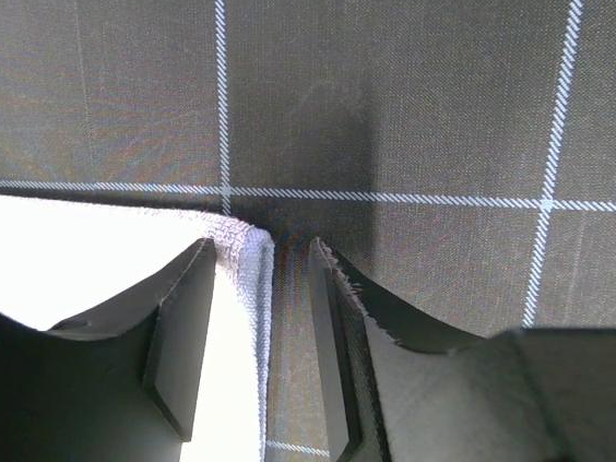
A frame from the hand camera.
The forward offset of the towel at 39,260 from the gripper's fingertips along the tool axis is 0.4 inches.
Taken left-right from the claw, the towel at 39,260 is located 3.6 inches to the left.
